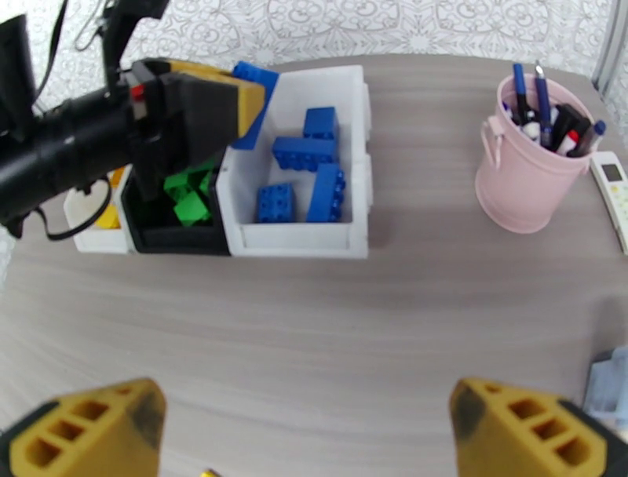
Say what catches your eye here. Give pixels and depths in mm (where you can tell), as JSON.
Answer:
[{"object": "white remote", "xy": [613, 187]}, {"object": "black bin", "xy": [181, 239], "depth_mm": 297}, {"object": "pink cup", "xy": [521, 173], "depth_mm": 203}]

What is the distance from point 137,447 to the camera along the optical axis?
0.068m

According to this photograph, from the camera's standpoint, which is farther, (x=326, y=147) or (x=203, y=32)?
(x=203, y=32)

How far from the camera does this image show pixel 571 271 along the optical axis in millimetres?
232

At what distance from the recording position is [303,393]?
25.1 cm

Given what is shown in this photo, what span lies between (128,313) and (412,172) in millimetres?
344

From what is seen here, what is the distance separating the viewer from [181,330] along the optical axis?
30.0cm

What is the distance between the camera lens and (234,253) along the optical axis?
0.285 metres

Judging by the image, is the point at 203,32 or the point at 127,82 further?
the point at 203,32

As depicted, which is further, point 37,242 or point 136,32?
point 37,242

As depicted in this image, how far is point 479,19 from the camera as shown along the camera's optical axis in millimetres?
332

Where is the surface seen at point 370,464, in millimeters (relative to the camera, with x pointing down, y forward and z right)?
(179, 212, 48)

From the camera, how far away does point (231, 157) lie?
270mm

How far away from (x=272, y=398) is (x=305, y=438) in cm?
4.6

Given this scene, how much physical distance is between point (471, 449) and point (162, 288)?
32.8cm

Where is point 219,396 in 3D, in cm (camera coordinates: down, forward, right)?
(14.0, 26.4, -8.3)

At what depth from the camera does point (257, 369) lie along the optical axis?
0.268 meters

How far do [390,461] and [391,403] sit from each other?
0.052 meters
